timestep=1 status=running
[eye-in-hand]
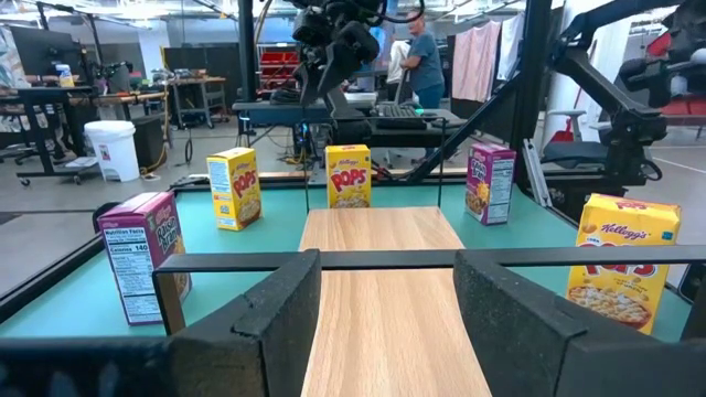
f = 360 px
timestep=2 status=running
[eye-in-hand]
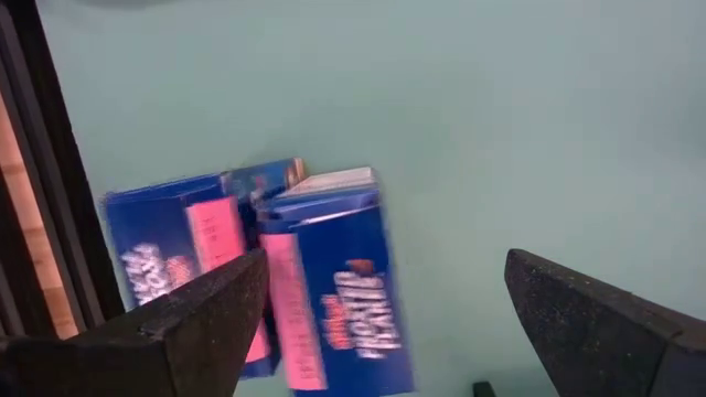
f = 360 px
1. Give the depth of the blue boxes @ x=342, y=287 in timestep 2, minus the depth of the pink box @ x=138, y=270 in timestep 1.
-23.1 cm
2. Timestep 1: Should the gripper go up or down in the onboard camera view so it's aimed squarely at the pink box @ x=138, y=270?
down
